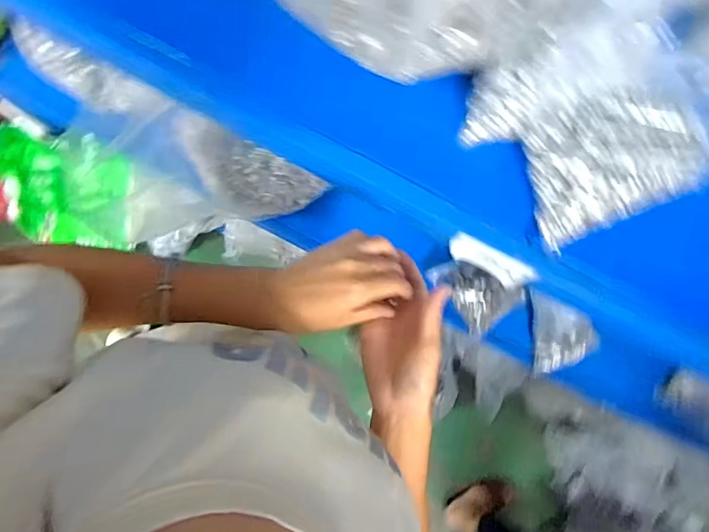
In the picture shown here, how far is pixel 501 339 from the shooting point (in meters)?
1.051

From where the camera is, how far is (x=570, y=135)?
389 millimetres

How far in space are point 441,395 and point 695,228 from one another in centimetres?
66.3

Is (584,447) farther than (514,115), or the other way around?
(584,447)

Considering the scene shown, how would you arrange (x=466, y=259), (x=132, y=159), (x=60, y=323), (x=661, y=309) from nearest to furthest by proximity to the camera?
(x=60, y=323)
(x=466, y=259)
(x=661, y=309)
(x=132, y=159)

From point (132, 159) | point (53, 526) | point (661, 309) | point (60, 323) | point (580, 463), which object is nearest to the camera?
point (53, 526)

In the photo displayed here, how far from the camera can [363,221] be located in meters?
0.820

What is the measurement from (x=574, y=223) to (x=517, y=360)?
73.3 centimetres

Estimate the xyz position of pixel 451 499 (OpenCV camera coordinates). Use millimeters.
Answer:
(285, 684, 1333)

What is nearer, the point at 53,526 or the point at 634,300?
the point at 53,526

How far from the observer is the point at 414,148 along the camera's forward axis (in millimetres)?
753

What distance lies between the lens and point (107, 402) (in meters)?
0.219

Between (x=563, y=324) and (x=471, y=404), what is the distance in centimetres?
36.5

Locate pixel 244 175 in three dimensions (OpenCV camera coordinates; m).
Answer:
(-0.199, -0.163, 0.822)

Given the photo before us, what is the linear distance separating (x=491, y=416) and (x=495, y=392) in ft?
0.181

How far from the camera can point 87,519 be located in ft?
0.580

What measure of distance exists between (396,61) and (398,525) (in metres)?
0.321

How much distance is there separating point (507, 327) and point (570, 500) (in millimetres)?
674

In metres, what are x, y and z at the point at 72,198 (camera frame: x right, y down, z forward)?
(-0.734, -0.175, 1.184)

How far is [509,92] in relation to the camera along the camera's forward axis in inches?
15.70

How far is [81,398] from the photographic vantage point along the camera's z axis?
0.212 meters

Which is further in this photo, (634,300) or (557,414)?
(557,414)

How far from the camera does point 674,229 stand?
83.3 cm
